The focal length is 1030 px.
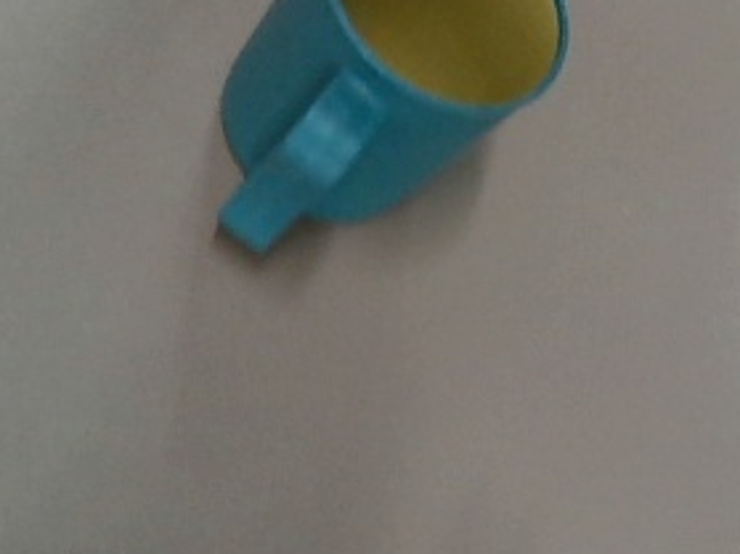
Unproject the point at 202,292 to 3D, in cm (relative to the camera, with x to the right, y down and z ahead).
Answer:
(-5.1, 0.4, 33.2)

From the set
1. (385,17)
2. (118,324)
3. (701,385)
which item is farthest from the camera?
(701,385)

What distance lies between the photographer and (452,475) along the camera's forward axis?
35.0 centimetres

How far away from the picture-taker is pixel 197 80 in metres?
0.355

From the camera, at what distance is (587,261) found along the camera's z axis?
0.407 metres

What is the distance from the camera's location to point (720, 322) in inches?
16.89

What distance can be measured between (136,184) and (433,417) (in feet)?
0.407

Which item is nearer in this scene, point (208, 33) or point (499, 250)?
point (208, 33)

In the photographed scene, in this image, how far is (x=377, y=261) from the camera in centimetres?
36.4

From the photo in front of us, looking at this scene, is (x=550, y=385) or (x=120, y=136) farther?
(x=550, y=385)

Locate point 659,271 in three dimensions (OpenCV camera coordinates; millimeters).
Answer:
(121, -2, 422)

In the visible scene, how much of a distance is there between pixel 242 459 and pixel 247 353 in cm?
3.3

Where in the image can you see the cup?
(391, 54)

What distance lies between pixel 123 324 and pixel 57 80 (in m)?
0.081

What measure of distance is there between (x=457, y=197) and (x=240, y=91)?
9.7cm

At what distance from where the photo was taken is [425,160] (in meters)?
0.311

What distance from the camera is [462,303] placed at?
37.4 centimetres

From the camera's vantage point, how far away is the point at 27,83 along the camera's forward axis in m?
0.328
